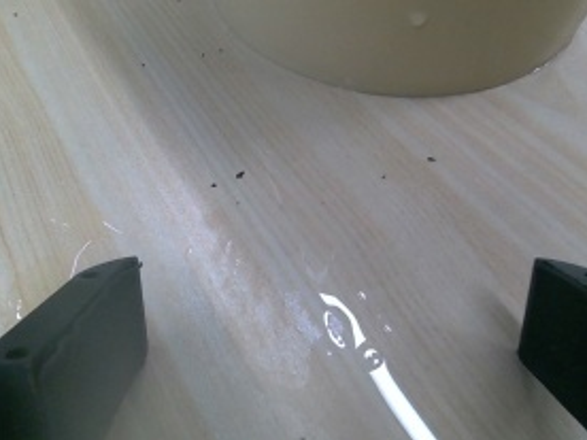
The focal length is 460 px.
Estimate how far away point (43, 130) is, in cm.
13.2
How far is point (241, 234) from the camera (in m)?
0.12
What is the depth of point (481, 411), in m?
0.10
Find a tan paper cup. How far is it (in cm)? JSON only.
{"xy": [379, 47], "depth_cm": 12.4}
